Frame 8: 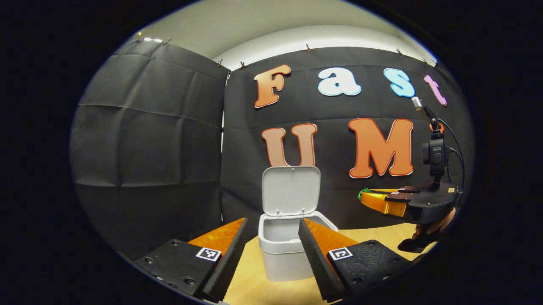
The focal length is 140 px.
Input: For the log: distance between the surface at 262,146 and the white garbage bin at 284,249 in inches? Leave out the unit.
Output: 27.6
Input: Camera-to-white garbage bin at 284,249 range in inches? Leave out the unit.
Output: 10.4
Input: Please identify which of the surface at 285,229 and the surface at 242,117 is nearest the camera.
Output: surface at 285,229
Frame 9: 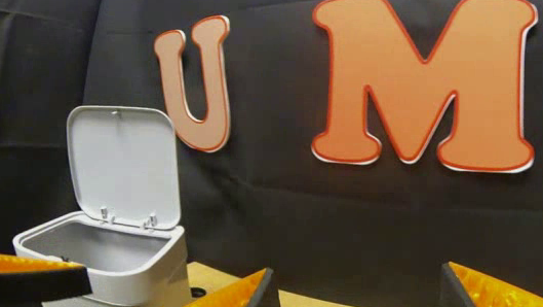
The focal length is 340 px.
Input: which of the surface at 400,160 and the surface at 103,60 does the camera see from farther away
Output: surface at 103,60
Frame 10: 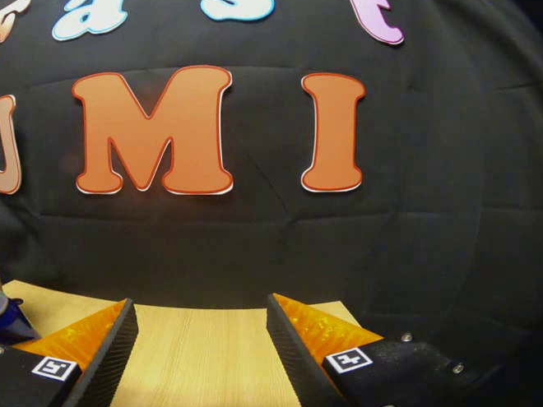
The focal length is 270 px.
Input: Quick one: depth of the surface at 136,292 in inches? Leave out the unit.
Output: 23.8
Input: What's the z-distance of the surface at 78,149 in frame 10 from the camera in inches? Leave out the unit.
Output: 18.5
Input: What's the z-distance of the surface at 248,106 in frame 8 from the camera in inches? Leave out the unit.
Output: 36.9
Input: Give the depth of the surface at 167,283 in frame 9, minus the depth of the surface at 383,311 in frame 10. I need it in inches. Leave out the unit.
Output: -15.9
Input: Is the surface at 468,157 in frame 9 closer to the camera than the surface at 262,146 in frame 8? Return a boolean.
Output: true
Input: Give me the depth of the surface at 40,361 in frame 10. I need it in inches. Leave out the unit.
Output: 1.9
